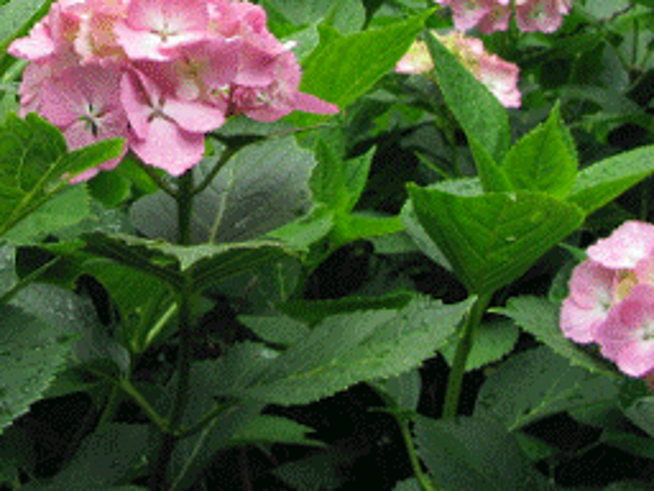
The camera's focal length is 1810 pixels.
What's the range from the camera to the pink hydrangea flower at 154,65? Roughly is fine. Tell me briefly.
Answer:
The distance between the lens and the pink hydrangea flower at 154,65 is 34 inches.
